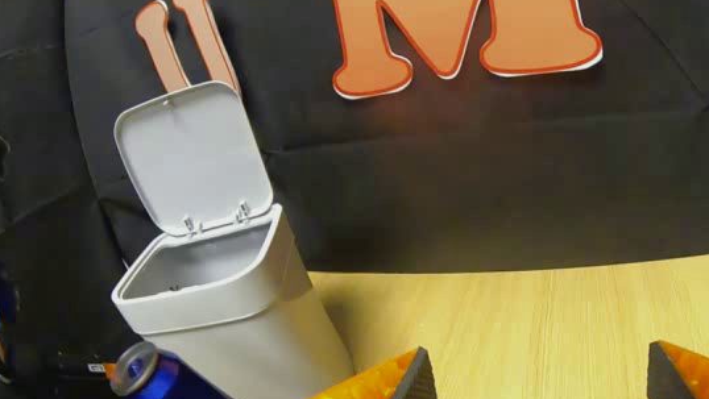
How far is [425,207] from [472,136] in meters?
0.150

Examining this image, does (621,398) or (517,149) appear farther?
(517,149)

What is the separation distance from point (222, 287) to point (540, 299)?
443 millimetres

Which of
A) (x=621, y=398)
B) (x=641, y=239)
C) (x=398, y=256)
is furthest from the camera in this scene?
(x=398, y=256)

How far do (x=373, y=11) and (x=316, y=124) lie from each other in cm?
20.6

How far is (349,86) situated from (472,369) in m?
0.458

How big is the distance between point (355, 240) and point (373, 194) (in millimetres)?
115

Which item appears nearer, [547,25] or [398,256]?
[547,25]

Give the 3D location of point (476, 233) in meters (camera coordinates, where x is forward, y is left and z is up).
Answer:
(0.620, -0.181, -0.059)

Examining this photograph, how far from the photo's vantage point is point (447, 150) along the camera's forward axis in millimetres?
564

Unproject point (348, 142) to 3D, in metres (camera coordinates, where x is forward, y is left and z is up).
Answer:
(0.625, 0.011, 0.092)

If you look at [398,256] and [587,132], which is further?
[398,256]

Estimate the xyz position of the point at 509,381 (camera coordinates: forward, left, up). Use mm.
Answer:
(465, -172, -262)

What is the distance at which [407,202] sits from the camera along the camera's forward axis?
63.8cm

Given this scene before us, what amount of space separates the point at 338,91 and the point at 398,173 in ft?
0.521

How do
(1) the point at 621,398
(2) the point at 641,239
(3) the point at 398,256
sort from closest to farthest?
(1) the point at 621,398, (2) the point at 641,239, (3) the point at 398,256

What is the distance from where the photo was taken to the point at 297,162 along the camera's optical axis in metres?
0.685

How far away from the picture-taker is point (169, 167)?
532mm

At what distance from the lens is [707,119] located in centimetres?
38.0

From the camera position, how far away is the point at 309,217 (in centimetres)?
74.1

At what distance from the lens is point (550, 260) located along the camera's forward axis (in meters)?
0.594

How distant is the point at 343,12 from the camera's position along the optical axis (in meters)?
0.520

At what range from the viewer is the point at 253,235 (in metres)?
0.574
